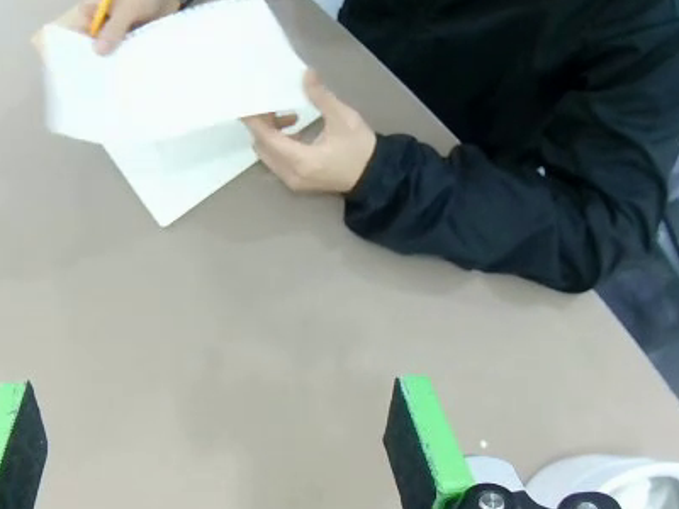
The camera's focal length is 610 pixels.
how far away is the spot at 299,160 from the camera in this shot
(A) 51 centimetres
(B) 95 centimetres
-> (A)
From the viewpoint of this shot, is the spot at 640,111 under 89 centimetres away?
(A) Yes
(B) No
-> (A)
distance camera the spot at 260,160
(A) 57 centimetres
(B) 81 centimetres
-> (A)
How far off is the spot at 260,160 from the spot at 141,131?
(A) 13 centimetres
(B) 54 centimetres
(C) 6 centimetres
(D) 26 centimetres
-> (A)
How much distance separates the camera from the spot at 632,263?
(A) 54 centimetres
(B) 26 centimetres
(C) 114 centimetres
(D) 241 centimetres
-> (A)
